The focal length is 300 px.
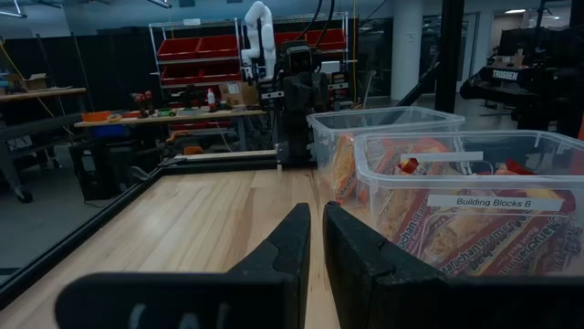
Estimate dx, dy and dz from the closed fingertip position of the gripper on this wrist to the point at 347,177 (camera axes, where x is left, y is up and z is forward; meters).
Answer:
(-0.087, 0.000, 0.432)

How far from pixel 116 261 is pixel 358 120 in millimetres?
531

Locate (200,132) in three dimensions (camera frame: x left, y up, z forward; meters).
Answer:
(0.962, 0.360, 3.033)

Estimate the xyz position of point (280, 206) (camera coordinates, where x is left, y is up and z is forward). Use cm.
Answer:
(2.5, -7.5, 56.0)

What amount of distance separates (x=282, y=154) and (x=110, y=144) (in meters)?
2.597

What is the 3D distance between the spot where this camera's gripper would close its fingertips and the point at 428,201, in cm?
19.8

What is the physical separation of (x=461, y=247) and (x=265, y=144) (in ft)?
10.214

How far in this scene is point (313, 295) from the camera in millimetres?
341

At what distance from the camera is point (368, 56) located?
189.02 inches

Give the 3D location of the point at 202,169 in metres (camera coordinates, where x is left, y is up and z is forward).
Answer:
(0.242, -0.006, 0.779)

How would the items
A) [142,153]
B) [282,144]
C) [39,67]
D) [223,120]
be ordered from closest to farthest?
1. [282,144]
2. [142,153]
3. [223,120]
4. [39,67]

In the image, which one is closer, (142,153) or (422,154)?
(422,154)

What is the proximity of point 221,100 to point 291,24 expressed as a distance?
207.1cm

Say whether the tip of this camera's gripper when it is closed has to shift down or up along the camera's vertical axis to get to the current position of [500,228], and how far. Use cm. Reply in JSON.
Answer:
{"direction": "down", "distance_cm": 3.9}

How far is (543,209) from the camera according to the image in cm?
25.9

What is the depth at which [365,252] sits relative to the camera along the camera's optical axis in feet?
0.224

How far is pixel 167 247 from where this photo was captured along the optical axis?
449 millimetres

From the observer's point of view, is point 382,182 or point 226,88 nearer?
point 382,182

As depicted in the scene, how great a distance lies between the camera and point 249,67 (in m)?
2.696

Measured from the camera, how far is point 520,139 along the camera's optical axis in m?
0.396

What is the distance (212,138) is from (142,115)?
2.341 ft

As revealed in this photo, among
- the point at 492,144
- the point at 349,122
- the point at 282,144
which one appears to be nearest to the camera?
the point at 492,144

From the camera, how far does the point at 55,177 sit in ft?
11.579

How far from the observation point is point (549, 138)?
38.1cm

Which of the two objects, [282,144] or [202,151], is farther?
[202,151]

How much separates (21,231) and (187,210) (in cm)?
268.5

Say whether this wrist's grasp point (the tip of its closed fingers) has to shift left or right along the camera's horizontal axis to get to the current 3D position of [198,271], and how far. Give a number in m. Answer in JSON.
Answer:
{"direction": "left", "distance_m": 0.136}
